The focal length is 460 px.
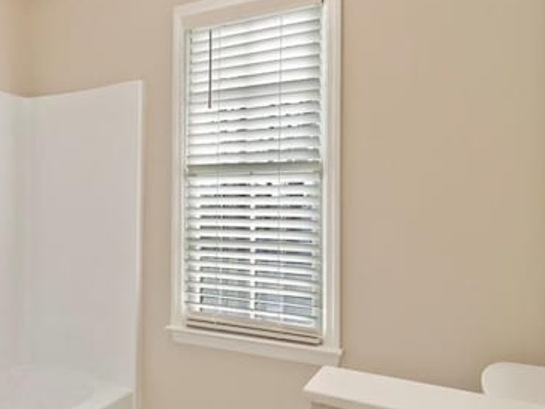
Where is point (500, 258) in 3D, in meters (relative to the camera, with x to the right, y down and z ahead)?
(0.76, 0.19, 1.69)

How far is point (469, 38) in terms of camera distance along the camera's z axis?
1739mm

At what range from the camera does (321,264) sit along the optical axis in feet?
6.27

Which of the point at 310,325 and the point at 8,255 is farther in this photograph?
the point at 8,255

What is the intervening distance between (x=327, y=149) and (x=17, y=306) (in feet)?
6.20

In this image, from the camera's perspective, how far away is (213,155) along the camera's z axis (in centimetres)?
209

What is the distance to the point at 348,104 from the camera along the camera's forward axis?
1.89 meters

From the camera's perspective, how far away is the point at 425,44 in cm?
179

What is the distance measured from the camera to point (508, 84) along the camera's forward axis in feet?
5.56

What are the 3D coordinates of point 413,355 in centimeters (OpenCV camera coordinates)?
(51, 56, 178)

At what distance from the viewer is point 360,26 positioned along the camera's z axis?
188cm

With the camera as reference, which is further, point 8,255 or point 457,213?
point 8,255

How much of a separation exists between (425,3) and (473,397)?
1.42 m

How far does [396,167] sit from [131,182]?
1.22 metres

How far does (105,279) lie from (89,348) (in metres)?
0.38

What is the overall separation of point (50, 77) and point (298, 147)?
1.53 metres

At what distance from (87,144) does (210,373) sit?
4.33ft

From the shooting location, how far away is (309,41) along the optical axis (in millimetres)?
1965

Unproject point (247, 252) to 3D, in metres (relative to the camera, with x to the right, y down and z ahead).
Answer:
(-0.12, 0.21, 2.03)

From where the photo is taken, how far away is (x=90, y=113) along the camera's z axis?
232cm

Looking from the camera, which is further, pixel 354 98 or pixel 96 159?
pixel 96 159
